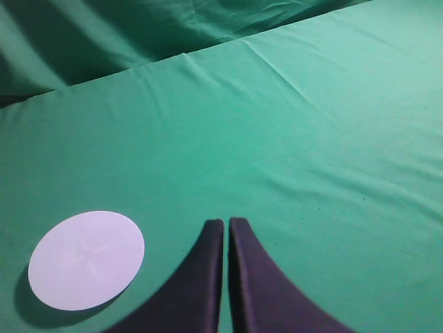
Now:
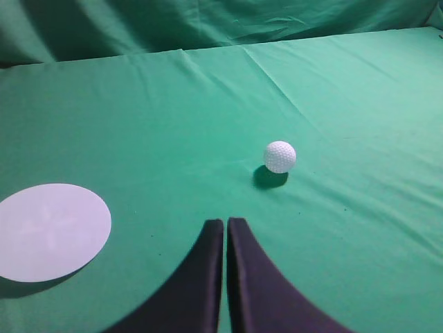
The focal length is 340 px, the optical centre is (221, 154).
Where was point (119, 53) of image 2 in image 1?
[125, 67]
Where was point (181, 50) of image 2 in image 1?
[183, 54]
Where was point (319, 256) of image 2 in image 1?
[343, 250]
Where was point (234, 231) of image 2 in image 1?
on the gripper
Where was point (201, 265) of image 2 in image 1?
on the gripper
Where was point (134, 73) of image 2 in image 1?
[142, 87]
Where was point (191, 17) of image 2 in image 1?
[188, 19]
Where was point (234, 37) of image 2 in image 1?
[234, 31]
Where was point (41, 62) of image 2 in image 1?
[54, 89]
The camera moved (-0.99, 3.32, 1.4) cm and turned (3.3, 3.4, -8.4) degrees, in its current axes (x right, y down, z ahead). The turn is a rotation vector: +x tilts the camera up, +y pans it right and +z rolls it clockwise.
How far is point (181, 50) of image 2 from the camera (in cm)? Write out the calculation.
In image 1: (183, 54)
Lens distortion: small
With the camera's turn undone = (183, 54) rotated by (-3.3, -3.4, 8.4) degrees = (177, 68)
Shift in y = 68 - 50 = 18 px
Pixels from centre = 68 - 154 = -86 px
Depth = (focal length × move down - pixels from centre × move ahead) / shift = (340 × 3.32 - (-86) × 1.4) / 18 = (1128.8 - (-120.4)) / 18 = 1249.2 / 18 = 69.4 cm
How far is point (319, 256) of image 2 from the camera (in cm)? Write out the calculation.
In image 1: (343, 250)
Lens distortion: small
With the camera's turn undone = (343, 250) rotated by (-3.3, -3.4, 8.4) degrees = (306, 285)
Shift in y = 285 - 256 = 29 px
Pixels from centre = 285 - 154 = 131 px
Depth = (focal length × move down - pixels from centre × move ahead) / shift = (340 × 3.32 - 131 × 1.4) / 29 = (1128.8 - 183.4) / 29 = 945.4 / 29 = 32.6 cm
